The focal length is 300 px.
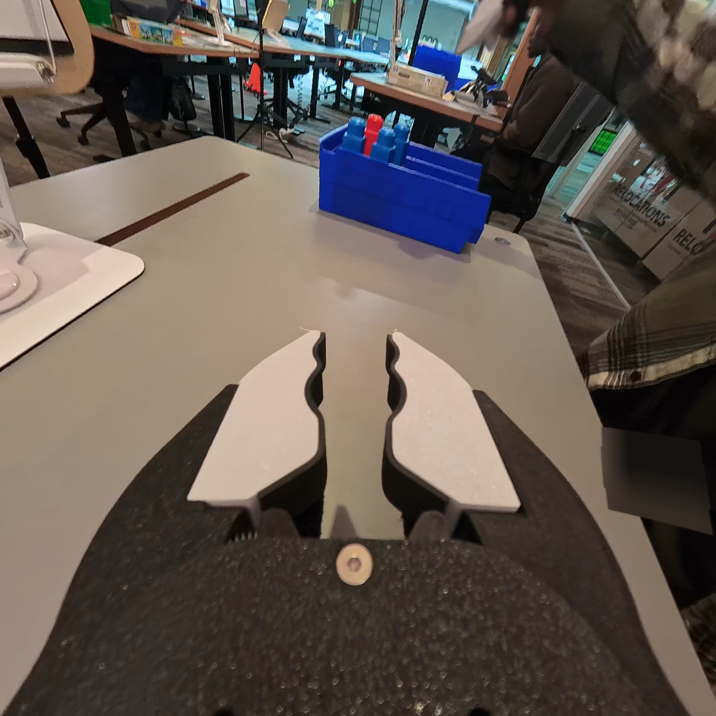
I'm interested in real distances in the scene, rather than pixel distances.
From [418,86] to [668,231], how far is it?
8.438 feet

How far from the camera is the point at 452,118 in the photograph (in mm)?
1470

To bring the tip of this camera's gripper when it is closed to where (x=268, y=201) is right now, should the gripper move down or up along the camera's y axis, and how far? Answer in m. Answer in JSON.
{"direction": "up", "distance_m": 0.260}

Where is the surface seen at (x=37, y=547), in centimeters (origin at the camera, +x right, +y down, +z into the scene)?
(-17.2, 10.2, 16.1)

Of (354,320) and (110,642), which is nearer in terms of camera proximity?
(110,642)

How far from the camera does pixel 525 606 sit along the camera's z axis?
1.78 inches

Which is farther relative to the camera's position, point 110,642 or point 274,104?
point 274,104

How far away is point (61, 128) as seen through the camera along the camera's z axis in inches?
91.46

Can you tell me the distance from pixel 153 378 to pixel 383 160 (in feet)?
1.479

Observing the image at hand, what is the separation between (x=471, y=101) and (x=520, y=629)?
2353 mm

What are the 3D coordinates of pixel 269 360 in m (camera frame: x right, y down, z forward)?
(-0.031, 0.001, 0.105)

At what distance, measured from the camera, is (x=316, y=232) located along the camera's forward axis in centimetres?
47.9

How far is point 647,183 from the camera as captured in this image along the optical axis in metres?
2.899

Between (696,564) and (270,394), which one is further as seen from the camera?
(696,564)

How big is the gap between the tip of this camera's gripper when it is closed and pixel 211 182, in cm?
53.7

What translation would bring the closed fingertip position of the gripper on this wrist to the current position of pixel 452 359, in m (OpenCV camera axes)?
(0.108, 0.012, 0.196)

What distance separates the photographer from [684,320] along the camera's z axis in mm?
332

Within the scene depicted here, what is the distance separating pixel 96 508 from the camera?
0.585ft

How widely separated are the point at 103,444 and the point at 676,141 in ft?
2.252

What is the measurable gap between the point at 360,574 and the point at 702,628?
0.366 m

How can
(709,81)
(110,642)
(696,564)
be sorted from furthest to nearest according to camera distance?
(709,81), (696,564), (110,642)

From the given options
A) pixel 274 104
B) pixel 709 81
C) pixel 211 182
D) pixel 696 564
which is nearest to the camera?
pixel 696 564

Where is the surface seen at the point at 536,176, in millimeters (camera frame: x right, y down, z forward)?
(941, -959, 1584)

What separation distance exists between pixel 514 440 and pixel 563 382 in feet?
1.127

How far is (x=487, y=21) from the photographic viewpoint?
0.347 m

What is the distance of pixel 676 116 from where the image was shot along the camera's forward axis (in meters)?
0.364

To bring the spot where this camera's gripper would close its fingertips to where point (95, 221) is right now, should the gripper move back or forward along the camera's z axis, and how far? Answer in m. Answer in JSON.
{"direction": "forward", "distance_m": 0.227}
